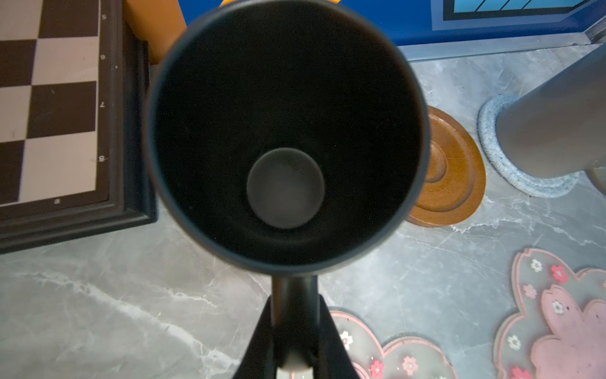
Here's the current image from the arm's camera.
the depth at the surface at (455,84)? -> 23.4cm.
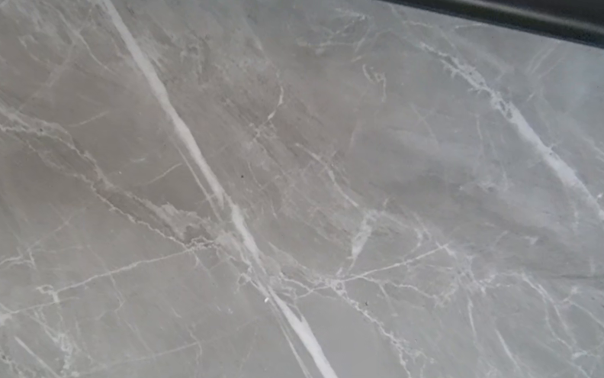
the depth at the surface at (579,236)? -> 22.1cm.
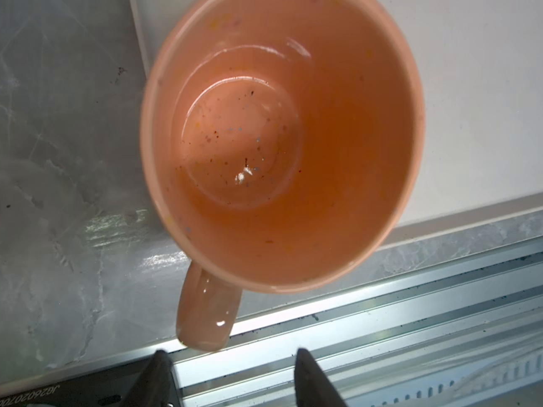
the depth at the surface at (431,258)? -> 23.8cm.
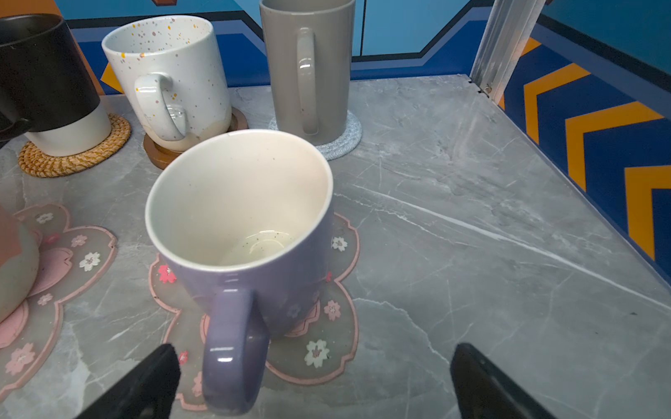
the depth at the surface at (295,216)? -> 19.6cm.
